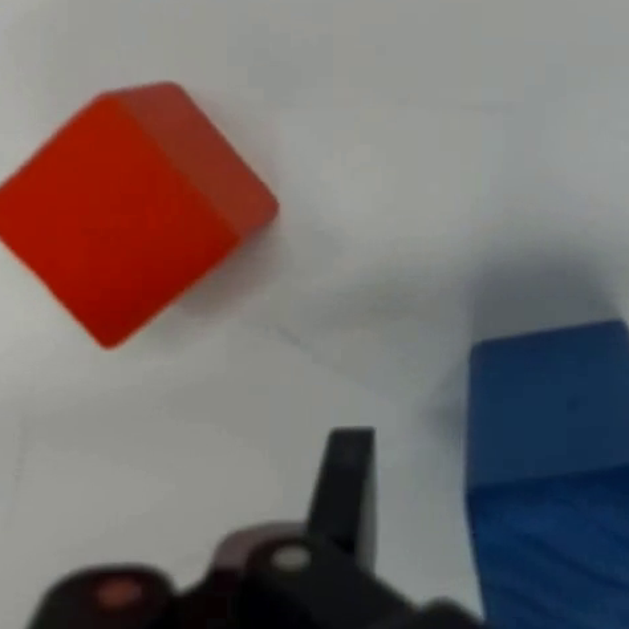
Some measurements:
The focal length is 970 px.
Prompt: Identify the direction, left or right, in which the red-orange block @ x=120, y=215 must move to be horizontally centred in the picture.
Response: Right.

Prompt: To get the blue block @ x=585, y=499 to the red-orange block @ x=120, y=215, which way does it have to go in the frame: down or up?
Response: Up.

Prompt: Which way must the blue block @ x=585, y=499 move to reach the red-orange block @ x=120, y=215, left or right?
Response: Left.

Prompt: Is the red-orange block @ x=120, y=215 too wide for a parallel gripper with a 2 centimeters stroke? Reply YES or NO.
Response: YES.

